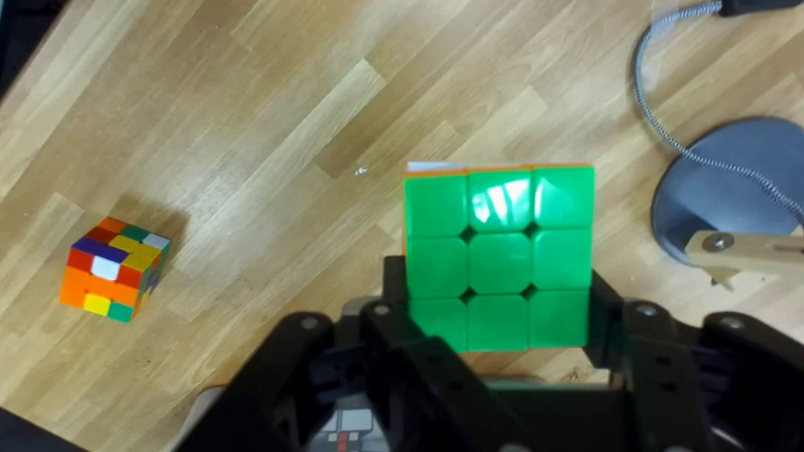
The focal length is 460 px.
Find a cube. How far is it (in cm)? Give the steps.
Position in the image: (118, 255)
Edge pixels: (98, 314), (128, 224)
Size in pixels = √((128 − 98)² + (314 − 224)²) = 95 px
True size ≈ 7.7 cm
Depth = focal length × true size ÷ size in pixels = 460 × 7.7 ÷ 95 = 37.3 cm
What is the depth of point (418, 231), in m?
0.139
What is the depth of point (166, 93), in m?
0.351
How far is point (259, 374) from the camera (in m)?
0.097
